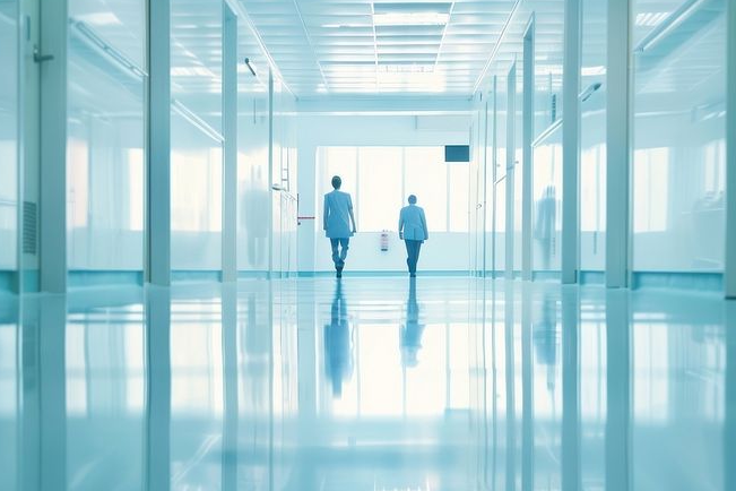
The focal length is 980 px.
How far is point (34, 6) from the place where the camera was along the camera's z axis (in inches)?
254

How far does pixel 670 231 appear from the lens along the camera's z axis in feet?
23.2

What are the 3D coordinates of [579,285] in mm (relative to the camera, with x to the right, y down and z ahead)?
(2121, 405, 9980)

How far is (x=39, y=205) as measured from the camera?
21.4 feet

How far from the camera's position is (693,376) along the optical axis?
1905 mm

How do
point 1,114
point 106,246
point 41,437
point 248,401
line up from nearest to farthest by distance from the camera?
point 41,437, point 248,401, point 1,114, point 106,246

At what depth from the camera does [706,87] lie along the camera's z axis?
6260mm

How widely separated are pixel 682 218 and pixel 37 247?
4.36m

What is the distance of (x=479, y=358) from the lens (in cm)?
233

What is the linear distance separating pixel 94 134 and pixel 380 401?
6148mm

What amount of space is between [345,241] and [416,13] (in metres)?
5.72

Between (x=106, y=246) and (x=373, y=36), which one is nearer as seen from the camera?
(x=106, y=246)

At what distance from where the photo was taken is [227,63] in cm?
1291

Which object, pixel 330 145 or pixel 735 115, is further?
pixel 330 145

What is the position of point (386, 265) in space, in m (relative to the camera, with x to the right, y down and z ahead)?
(0.47, 0.53, 26.01)

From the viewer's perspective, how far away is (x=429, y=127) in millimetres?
24755

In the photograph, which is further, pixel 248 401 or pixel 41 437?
pixel 248 401

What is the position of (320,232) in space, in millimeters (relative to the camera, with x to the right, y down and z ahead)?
(-1208, -328, 24925)

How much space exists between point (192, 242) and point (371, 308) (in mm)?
5640

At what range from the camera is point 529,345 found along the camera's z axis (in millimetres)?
2715

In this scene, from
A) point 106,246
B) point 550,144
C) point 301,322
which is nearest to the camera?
point 301,322

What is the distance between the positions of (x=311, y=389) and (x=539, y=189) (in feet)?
37.2

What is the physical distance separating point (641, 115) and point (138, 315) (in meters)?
4.85
